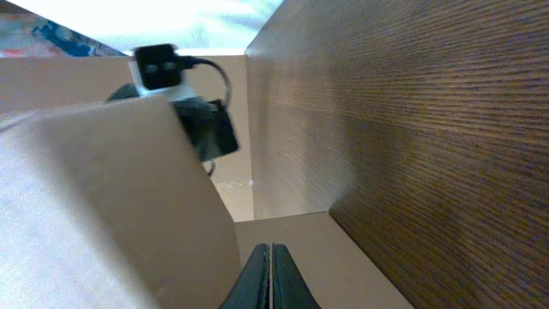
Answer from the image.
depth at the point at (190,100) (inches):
10.8
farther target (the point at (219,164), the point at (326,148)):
point at (219,164)
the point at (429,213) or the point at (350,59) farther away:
point at (350,59)
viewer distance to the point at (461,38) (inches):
4.9
